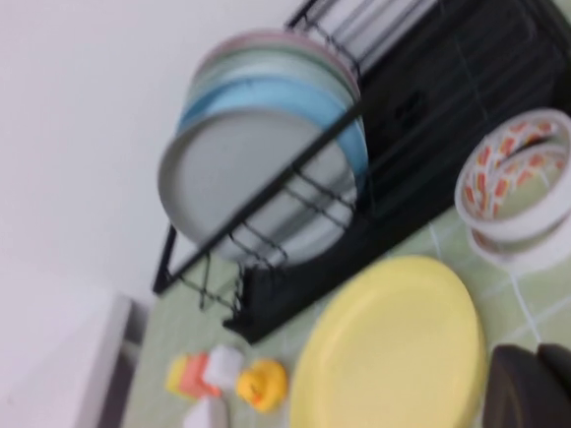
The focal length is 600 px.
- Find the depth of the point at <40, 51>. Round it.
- Looks like 0.71 metres.
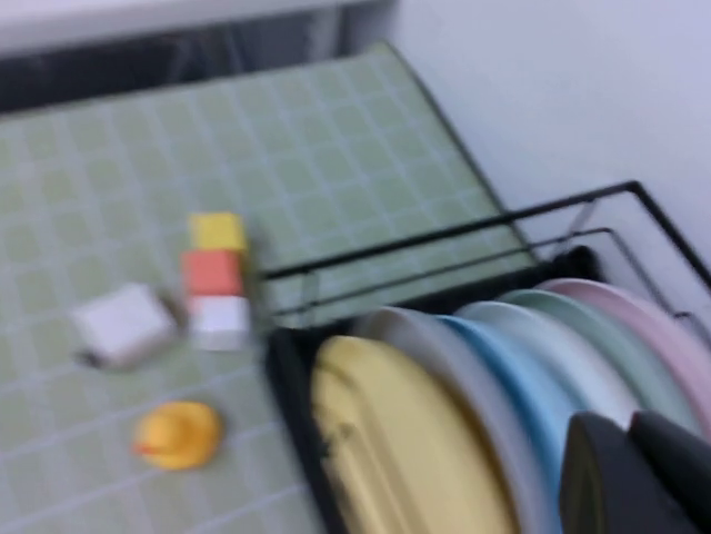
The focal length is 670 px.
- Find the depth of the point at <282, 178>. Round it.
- Looks like 0.62 metres.
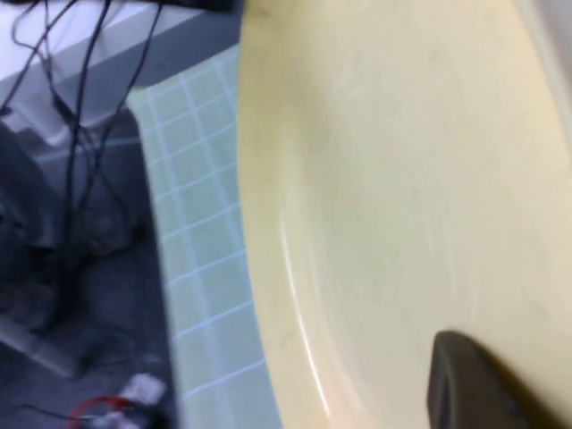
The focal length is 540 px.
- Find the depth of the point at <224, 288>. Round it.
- Looks like 0.43 metres.
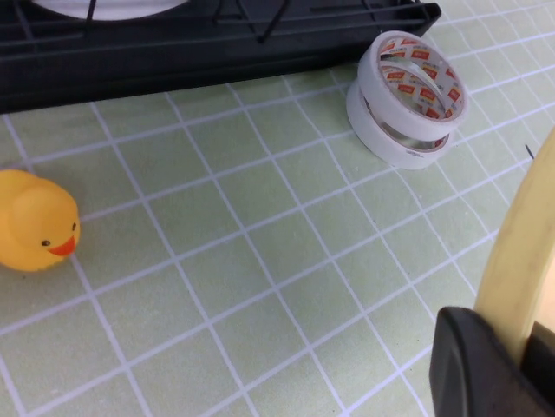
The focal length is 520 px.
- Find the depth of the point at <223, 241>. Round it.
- Looks like 0.32 metres.
